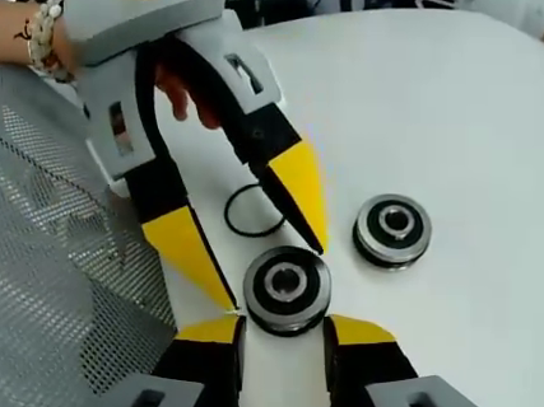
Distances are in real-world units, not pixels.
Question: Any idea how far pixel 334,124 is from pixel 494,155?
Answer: Roughly 5.9 inches in a straight line.

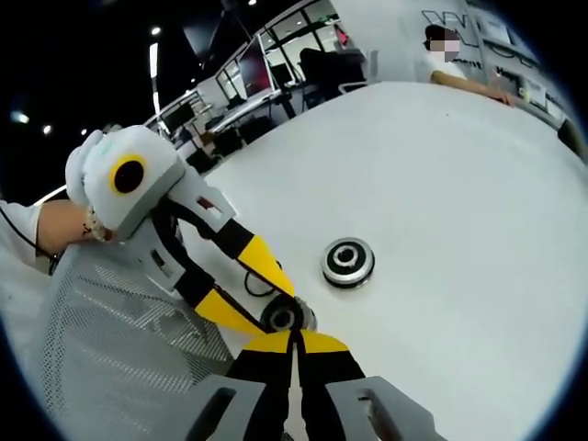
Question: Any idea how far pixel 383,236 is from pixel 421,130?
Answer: Roughly 10.9 inches in a straight line.

